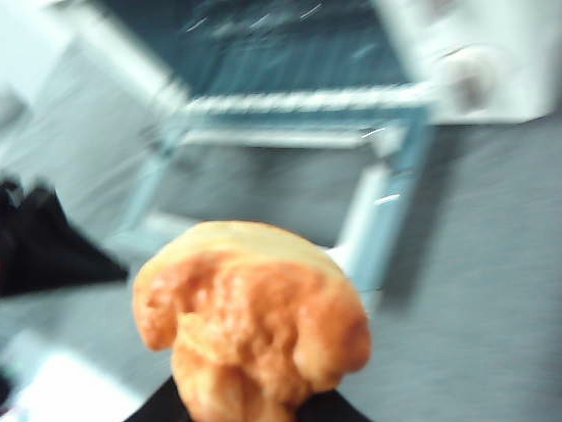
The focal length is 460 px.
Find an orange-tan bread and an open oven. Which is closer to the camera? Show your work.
Orange-tan bread: pixel (250, 322), depth ≈ 7.8 cm
Open oven: pixel (296, 61), depth ≈ 46.1 cm
Depths: 7.8 < 46.1
Closer: orange-tan bread
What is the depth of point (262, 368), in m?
0.079
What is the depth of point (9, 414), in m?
0.501
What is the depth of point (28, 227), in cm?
30.3
